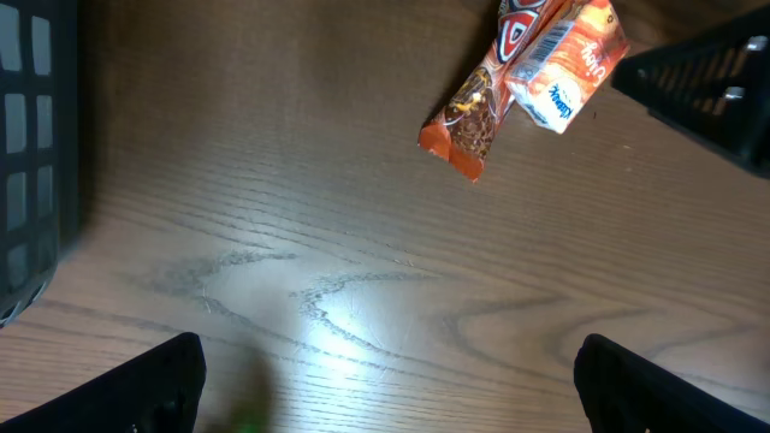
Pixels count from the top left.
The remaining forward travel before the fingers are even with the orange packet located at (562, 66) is 0.180 m.
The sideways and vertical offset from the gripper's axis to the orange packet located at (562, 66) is 0.106 m to the right and 0.051 m up.
